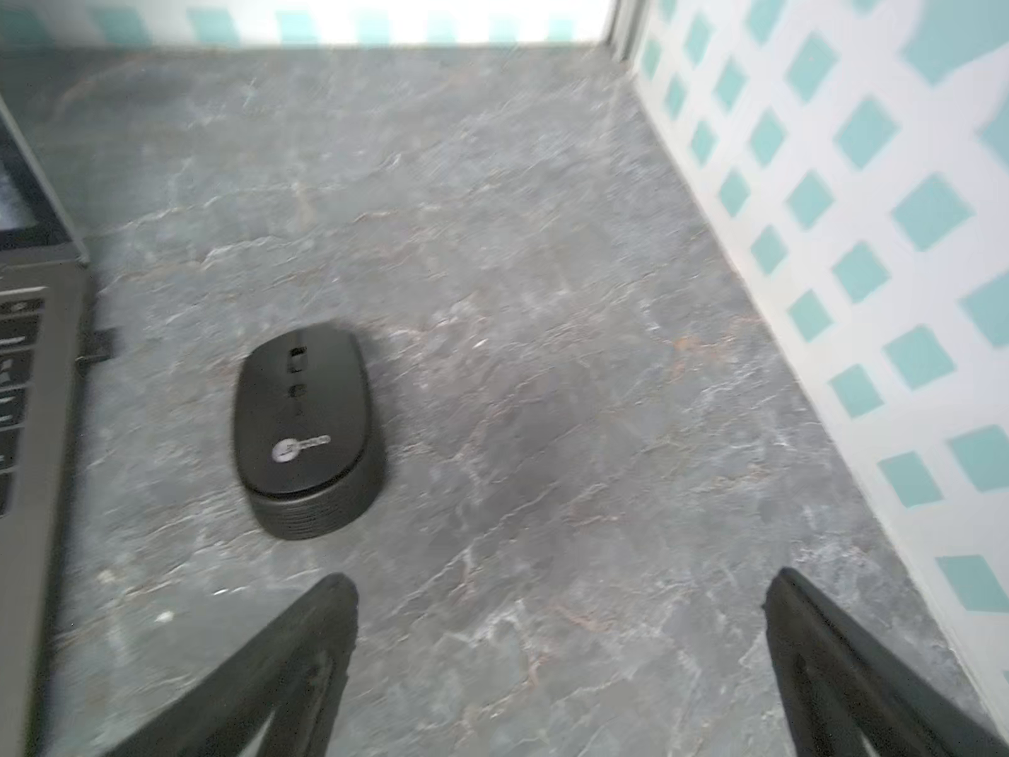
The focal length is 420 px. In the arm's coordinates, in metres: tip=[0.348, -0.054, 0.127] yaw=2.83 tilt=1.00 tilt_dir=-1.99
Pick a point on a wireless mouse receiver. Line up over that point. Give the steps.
Wireless mouse receiver: at (101, 342)
Where the gripper would land: (518, 620)
Gap right in the image ≈ -0.215 m
Gap up in the image ≈ 0.108 m
Image right, in the arm's axes = (cos(yaw), sin(yaw)) = (cos(2.83), sin(2.83)) = (-0.952, 0.307)
Image up, in the arm's axes = (-sin(yaw), cos(yaw)) = (-0.307, -0.952)
Move = gap right × image right + gap up × image up = -0.215 × (-0.952, 0.307) + 0.108 × (-0.307, -0.952) = (0.172, -0.169) m
New position = tip + move = (0.348, -0.054) + (0.172, -0.169) = (0.520, -0.223) m
Length of the move = √(0.172² + (-0.169)²) = 0.241 m
Lined up before the move (within 0.02 m)? 0.241 ≥ 0.02, so no
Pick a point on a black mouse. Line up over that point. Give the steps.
Black mouse: at (306, 421)
Where the gripper would land: (518, 620)
Gap right in the image ≈ -0.104 m
Gap up in the image ≈ 0.071 m
Image right, in the arm's axes = (cos(yaw), sin(yaw)) = (cos(2.83), sin(2.83)) = (-0.952, 0.307)
Image up, in the arm's axes = (-sin(yaw), cos(yaw)) = (-0.307, -0.952)
Move = gap right × image right + gap up × image up = -0.104 × (-0.952, 0.307) + 0.071 × (-0.307, -0.952) = (0.077, -0.100) m
New position = tip + move = (0.348, -0.054) + (0.077, -0.100) = (0.425, -0.154) m
Length of the move = √(0.077² + (-0.100)²) = 0.126 m
Lined up before the move (within 0.02 m)? 0.126 ≥ 0.02, so no
